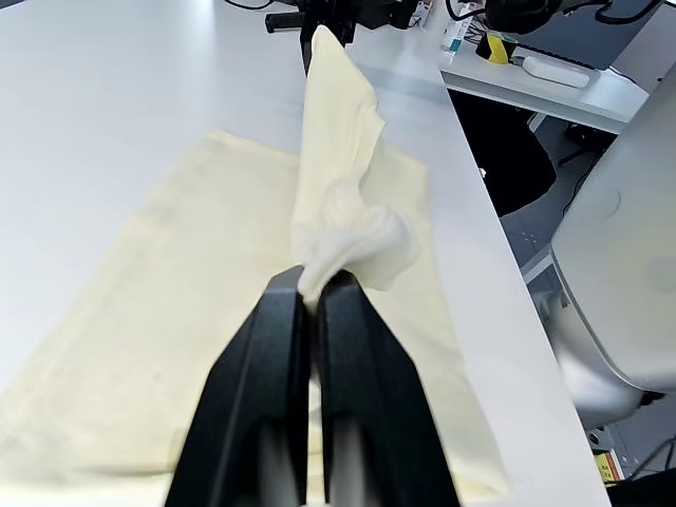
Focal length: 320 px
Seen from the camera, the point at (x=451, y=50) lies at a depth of 84.4 cm.
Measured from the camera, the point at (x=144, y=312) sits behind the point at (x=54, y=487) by 6.5 cm.
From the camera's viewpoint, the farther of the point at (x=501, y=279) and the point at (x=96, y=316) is the point at (x=501, y=279).
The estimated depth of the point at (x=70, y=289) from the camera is 20.5 cm.
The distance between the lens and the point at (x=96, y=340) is 18.8 cm.
